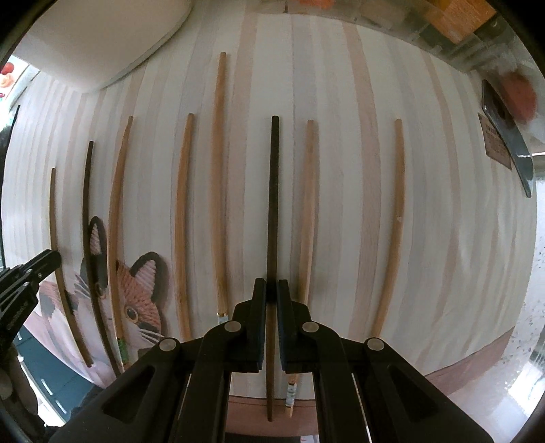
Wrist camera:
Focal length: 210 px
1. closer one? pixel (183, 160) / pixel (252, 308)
pixel (252, 308)
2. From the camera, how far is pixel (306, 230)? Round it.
approximately 12 cm
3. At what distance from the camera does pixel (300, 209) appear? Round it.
approximately 12 cm
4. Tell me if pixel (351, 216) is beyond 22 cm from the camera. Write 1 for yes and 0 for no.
0
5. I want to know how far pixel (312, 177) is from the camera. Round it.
approximately 12 cm
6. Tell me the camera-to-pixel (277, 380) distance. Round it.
approximately 13 cm
